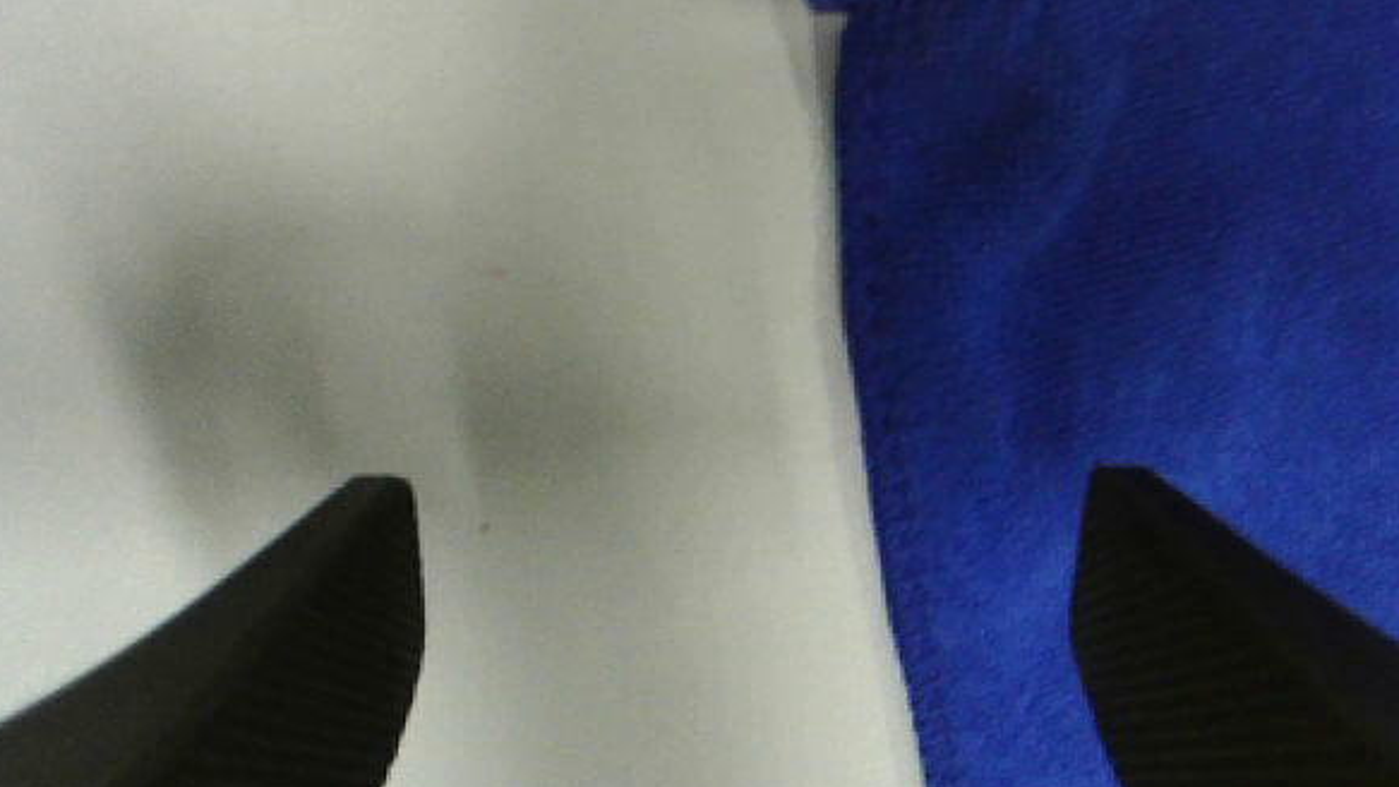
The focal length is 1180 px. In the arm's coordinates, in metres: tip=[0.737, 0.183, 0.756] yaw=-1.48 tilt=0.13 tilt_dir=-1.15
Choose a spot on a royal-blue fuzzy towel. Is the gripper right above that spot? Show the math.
Royal-blue fuzzy towel: pixel (1179, 161)
Going straight down, the gripper lands at: (717, 443)
Gap right in the image ≈ 0.055 m
Gap up in the image ≈ 0.034 m
Image right, in the arm's axes = (cos(yaw), sin(yaw)) = (cos(-1.48), sin(-1.48)) = (0.091, -0.996)
Image up, in the arm's axes = (-sin(yaw), cos(yaw)) = (0.996, 0.091)
Move = gap right · image right + gap up · image up = 0.055 · (0.091, -0.996) + 0.034 · (0.996, 0.091) = (0.039, -0.052) m
New position = tip + move = (0.737, 0.183) + (0.039, -0.052) = (0.776, 0.131) m
Distance to move = √(0.039² + (-0.052)²) = 0.065 m
Lined up (within 0.02 m)? 0.065 ≥ 0.02, so no
